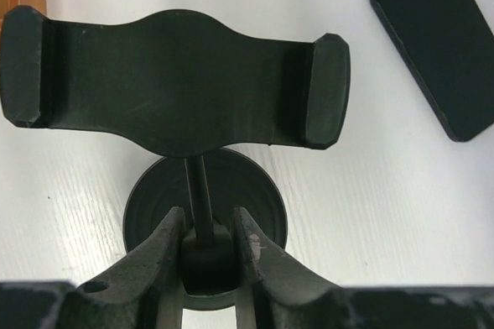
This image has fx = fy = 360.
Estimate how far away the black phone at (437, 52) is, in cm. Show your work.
True size ≈ 7.3 cm
Opposite edges: (410, 68), (486, 24)
Size in the image = √((486 − 410)² + (68 − 24)²) = 88 px
Depth = focal length × true size ÷ size in the image = 360 × 7.3 ÷ 88 = 29.9 cm
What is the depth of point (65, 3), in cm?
26.0
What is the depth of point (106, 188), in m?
0.27
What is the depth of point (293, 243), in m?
0.29
